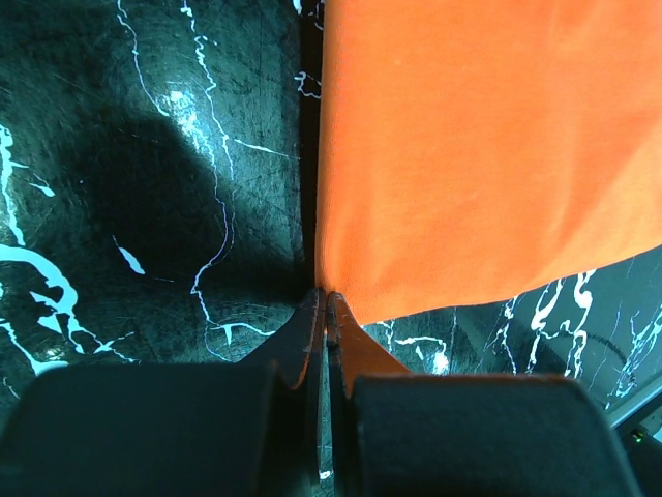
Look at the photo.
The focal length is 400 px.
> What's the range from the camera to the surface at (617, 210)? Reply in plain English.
That's 21.4cm.
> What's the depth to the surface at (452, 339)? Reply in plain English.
Looks like 21.0cm.
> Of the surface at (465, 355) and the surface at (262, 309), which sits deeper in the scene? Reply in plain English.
Farther: the surface at (465, 355)
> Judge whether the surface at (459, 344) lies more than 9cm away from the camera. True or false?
true
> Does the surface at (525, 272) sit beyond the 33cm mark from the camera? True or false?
false
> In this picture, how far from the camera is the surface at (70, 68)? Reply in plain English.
The depth is 9.1cm.
